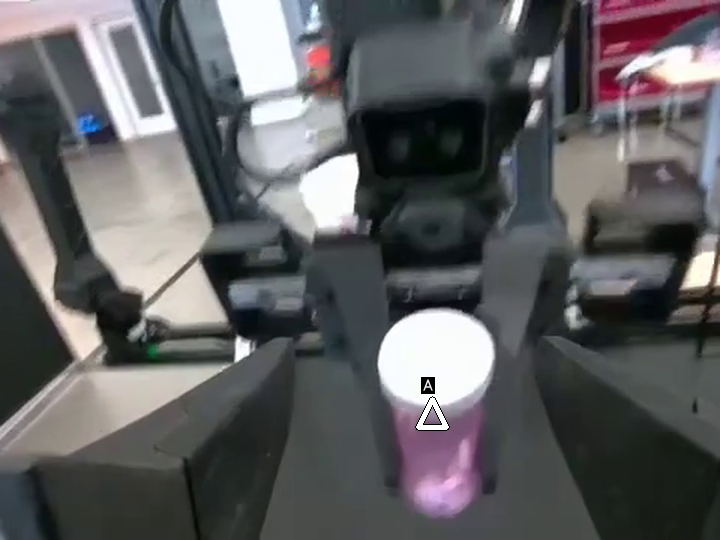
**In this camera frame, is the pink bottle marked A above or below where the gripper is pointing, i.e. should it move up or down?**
In the picture, down.

